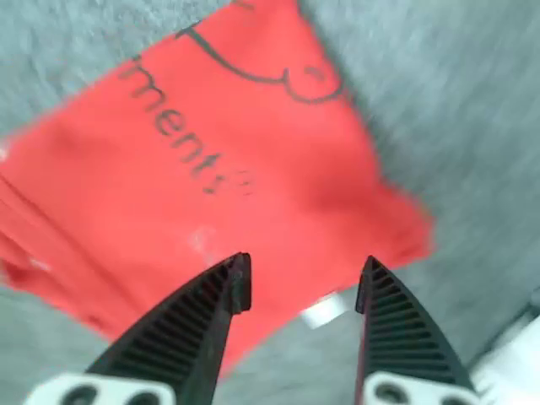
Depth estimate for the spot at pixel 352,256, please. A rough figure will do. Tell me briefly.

Its depth is about 21 cm.

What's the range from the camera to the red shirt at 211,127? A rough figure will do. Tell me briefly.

That's 20 cm.

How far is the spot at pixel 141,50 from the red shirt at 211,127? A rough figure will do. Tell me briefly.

Somewhere around 5 cm.

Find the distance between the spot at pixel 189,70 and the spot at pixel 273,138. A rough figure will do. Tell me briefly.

5 cm or so.

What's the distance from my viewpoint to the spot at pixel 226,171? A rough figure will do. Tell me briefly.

It's 20 cm away.

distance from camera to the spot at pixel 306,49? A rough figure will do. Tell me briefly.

The camera is 19 cm from the spot at pixel 306,49.

